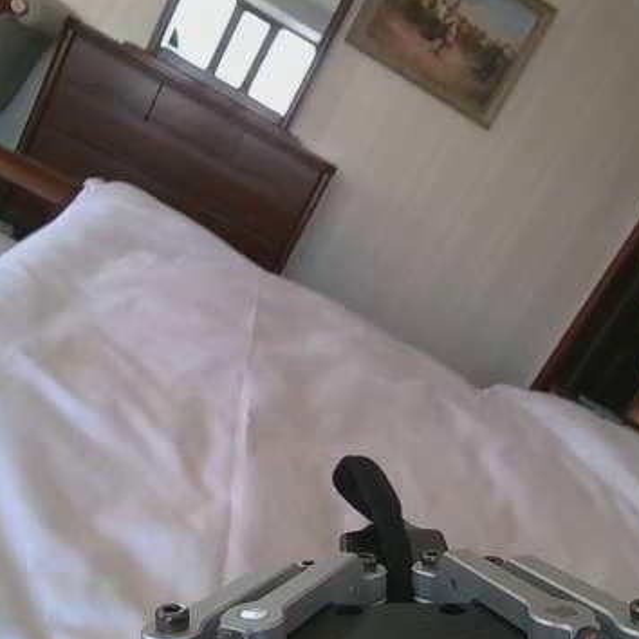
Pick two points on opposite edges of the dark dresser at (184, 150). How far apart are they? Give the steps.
Actual size ≈ 111.9 cm
Edges: (44, 84), (311, 210)
Size in the image = √((311 − 44)² + (210 − 84)²) = 295 px
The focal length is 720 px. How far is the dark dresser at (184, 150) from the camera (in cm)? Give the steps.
Depth = focal length × actual size ÷ size in the image = 720 × 111.9 ÷ 295 = 273.1 cm
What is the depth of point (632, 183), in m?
3.583
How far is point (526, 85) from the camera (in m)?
3.356
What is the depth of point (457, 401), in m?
1.303
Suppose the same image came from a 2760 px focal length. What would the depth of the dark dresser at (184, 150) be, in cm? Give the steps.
Depth = focal length × actual size ÷ size in the image = 2760 × 111.9 ÷ 295 = 1046.9 cm
